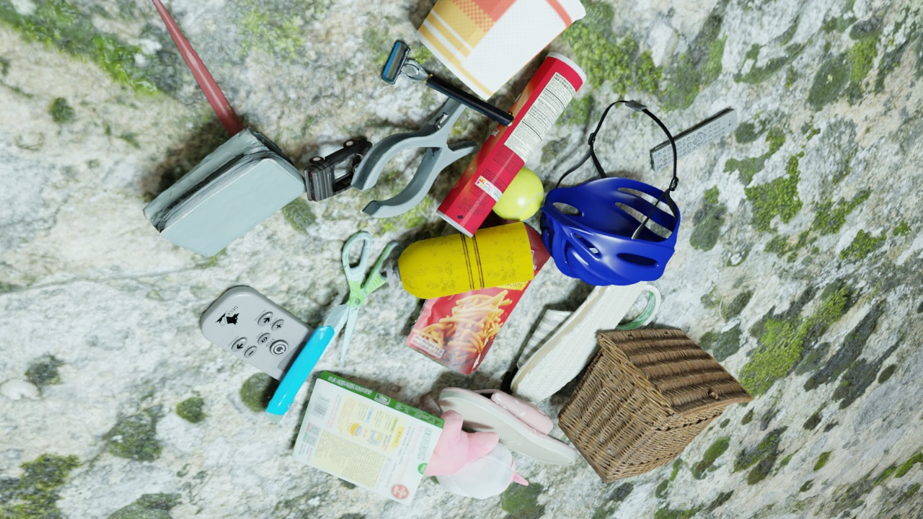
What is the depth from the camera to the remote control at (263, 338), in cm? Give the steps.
Edge pixels: (212, 302), (295, 358)
Actual size parallel to the image plane ≈ 11.5 cm
Size in the image = √((295 − 212)² + (358 − 302)²) = 100 px
Focal length ≈ 660 px
Distance = focal length × actual size ÷ size in the image = 660 × 11.5 ÷ 100 = 75.9 cm
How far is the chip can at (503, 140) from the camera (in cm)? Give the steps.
Edge pixels: (572, 61), (452, 226)
Actual size parallel to the image plane ≈ 22.5 cm
Size in the image = √((572 − 452)² + (226 − 61)²) = 204 px
Distance = focal length × actual size ÷ size in the image = 660 × 22.5 ÷ 204 = 72.8 cm
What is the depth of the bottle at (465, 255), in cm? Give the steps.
Edge pixels: (398, 272), (532, 248)
Actual size parallel to the image plane ≈ 15.8 cm
Size in the image = √((532 − 398)² + (272 − 248)²) = 136 px
Distance = focal length × actual size ÷ size in the image = 660 × 15.8 ÷ 136 = 76.7 cm
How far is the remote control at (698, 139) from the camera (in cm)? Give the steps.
Edge pixels: (650, 162), (737, 115)
Actual size parallel to the image plane ≈ 13.3 cm
Size in the image = √((737 − 650)² + (162 − 115)²) = 99 px
Distance = focal length × actual size ÷ size in the image = 660 × 13.3 ÷ 99 = 88.7 cm
